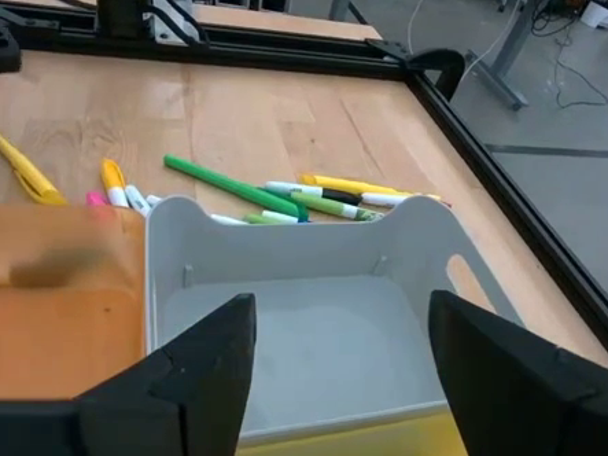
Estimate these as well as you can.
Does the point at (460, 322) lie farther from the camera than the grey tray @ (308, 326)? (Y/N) N
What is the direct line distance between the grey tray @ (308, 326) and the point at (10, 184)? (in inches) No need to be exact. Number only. 10
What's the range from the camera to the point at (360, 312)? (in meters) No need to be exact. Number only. 0.32
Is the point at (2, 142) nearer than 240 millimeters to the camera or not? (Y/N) N
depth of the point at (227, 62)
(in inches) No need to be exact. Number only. 21
